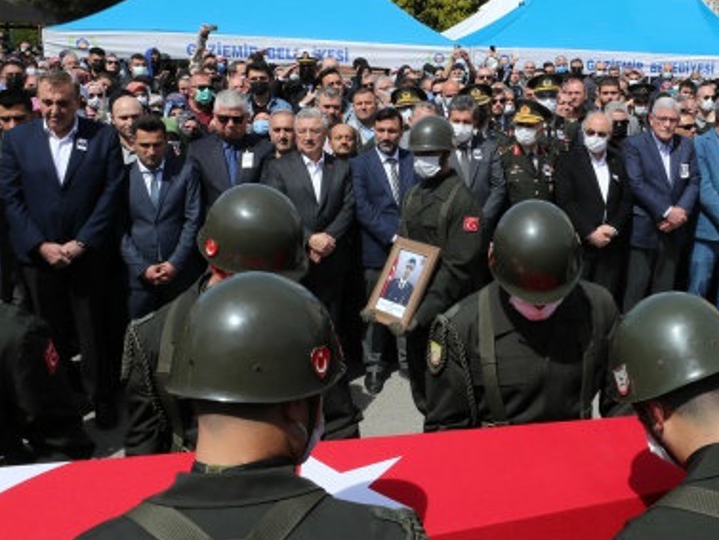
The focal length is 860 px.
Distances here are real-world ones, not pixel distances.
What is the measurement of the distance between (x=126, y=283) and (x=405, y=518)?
489 centimetres

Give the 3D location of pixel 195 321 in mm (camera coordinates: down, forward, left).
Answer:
(104, 1788, 329)

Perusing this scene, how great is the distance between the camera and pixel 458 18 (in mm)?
39472

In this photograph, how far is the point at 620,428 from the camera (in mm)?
2759

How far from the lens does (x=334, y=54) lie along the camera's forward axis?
1856cm

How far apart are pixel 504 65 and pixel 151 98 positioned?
10.0 metres

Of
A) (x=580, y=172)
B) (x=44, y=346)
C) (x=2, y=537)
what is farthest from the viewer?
(x=580, y=172)

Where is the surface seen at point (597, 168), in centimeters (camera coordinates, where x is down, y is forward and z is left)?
(-83, 686, -195)

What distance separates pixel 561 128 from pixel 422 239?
260cm

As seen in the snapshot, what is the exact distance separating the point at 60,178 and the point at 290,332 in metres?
4.41

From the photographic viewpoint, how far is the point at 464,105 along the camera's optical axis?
7.12 metres

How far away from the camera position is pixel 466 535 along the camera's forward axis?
215 centimetres

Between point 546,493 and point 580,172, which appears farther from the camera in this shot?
point 580,172

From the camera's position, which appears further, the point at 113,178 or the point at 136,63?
the point at 136,63

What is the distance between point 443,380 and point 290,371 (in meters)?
1.64

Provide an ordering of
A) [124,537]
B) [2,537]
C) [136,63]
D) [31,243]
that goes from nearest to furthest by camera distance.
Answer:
[124,537] < [2,537] < [31,243] < [136,63]

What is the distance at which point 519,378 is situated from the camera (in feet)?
10.2

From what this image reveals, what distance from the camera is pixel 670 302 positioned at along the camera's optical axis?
6.57 feet

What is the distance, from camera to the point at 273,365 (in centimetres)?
168

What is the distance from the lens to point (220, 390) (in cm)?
167

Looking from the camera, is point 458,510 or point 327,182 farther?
point 327,182

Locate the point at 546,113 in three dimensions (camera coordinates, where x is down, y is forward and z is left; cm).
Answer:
(-137, 738, -164)

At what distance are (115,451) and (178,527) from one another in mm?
4163
